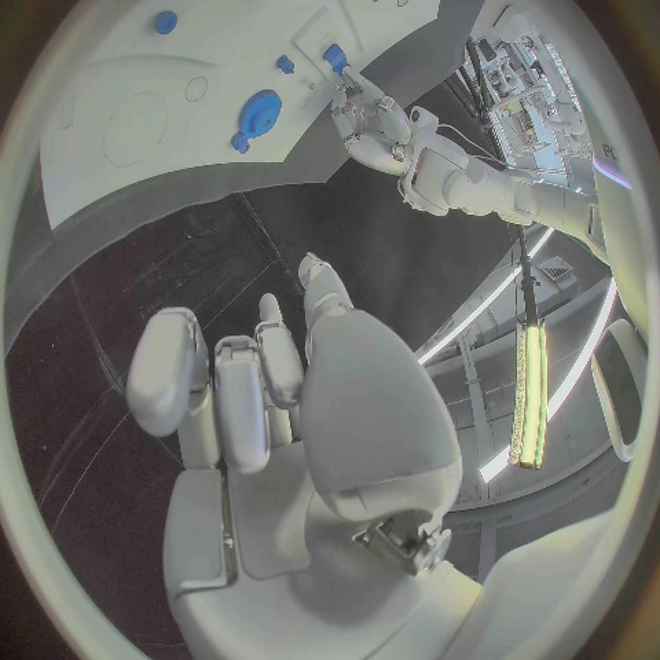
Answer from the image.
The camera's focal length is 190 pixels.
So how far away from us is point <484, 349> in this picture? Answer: 207.2 centimetres
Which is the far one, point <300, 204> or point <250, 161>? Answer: Point <300, 204>
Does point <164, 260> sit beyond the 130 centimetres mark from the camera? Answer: No
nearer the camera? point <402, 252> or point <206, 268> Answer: Point <206, 268>
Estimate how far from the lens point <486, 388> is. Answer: 182.4 centimetres
